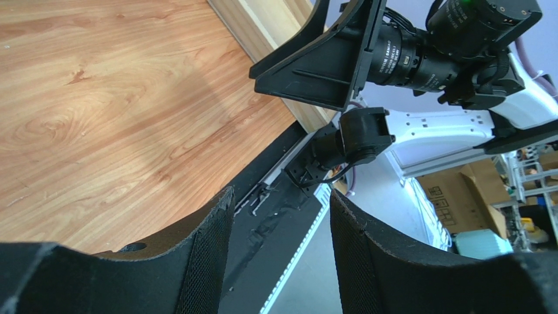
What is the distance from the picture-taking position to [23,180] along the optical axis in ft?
0.836

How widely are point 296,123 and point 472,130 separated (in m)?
0.303

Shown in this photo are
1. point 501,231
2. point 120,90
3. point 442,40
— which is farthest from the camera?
point 501,231

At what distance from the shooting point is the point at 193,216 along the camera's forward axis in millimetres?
105

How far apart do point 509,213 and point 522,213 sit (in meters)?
0.686

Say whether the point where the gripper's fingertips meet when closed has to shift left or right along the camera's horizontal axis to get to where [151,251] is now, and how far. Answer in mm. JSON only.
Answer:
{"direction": "left", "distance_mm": 32}

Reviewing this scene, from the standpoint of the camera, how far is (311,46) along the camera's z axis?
221 mm

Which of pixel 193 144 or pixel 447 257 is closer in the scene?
pixel 447 257

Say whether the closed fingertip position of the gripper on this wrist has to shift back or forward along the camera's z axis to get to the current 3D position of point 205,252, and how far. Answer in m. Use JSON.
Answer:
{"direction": "back", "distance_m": 0.056}

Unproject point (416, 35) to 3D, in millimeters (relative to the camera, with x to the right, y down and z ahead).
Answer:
(126, -117, 264)

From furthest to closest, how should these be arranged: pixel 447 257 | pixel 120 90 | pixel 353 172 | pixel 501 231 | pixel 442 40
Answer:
1. pixel 501 231
2. pixel 353 172
3. pixel 120 90
4. pixel 442 40
5. pixel 447 257

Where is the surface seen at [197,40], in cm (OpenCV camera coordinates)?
(-13.5, -18.8, 44.5)

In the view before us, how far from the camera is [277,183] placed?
1.535ft

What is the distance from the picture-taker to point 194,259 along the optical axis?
82 mm

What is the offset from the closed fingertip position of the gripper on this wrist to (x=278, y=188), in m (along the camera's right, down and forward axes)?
(-0.006, 0.028, 0.317)

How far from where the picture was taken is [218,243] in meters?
0.111

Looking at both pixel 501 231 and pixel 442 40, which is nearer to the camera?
pixel 442 40

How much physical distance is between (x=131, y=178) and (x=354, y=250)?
0.296m

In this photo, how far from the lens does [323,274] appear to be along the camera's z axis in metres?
0.475

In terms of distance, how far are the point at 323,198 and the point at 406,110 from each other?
14.93 inches

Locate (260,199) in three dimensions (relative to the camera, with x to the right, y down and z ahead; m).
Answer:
(-0.034, 0.062, 0.435)

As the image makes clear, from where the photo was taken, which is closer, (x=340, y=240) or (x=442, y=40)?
(x=340, y=240)

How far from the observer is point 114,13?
1.191 ft

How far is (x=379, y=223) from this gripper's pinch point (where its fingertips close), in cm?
6.0

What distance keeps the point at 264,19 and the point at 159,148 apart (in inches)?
14.68

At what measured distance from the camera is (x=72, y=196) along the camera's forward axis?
27.6cm

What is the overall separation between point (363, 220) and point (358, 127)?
1.204 feet
